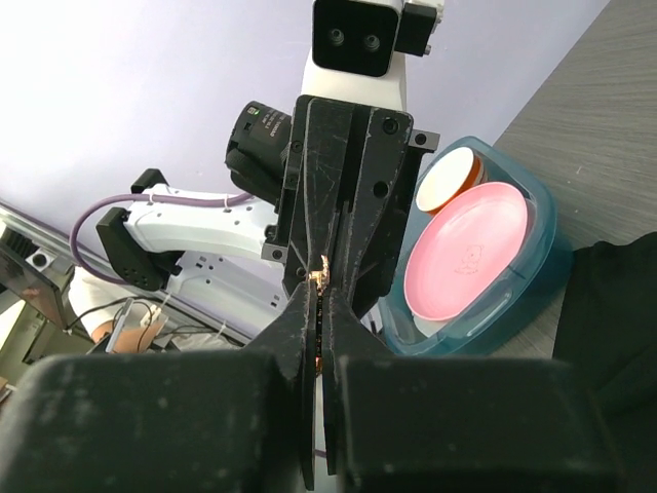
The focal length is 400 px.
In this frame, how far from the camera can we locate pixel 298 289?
138mm

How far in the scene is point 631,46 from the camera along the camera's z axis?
20.97 inches

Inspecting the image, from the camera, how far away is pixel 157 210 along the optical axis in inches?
16.72

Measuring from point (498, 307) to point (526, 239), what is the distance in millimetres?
87

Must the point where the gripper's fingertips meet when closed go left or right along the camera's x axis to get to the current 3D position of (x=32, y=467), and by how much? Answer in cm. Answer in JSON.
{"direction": "left", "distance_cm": 1.9}

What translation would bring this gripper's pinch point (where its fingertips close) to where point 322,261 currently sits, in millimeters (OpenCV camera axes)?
(0, -11, 24)

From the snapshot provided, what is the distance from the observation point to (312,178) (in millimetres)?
194

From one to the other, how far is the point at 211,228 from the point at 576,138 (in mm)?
479

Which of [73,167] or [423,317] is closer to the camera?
[423,317]

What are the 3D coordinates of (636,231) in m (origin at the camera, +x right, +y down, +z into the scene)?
(0.292, -0.014, 0.378)

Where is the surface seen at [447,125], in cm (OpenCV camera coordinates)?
(22.0, -22.6, 75.4)

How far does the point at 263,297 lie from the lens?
1.702 ft

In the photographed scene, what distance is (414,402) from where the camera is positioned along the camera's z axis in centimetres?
3.4

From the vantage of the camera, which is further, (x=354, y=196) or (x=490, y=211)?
(x=490, y=211)

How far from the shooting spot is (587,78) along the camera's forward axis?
0.578 metres

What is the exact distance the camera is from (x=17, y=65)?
68.6 centimetres

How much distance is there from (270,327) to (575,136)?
576mm

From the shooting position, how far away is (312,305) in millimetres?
122

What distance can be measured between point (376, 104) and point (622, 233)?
1.047 feet

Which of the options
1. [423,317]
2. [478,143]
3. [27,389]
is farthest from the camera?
[478,143]

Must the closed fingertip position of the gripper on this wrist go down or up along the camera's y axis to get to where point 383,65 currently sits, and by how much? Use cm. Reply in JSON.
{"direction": "up", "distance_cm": 11.4}

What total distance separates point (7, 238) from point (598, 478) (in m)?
1.004

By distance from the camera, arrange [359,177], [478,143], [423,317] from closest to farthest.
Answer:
[359,177] → [423,317] → [478,143]

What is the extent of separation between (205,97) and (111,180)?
9.81 inches

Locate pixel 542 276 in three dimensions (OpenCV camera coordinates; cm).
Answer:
(21.5, 3.1, 40.5)

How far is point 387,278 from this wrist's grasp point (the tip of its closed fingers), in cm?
8.8
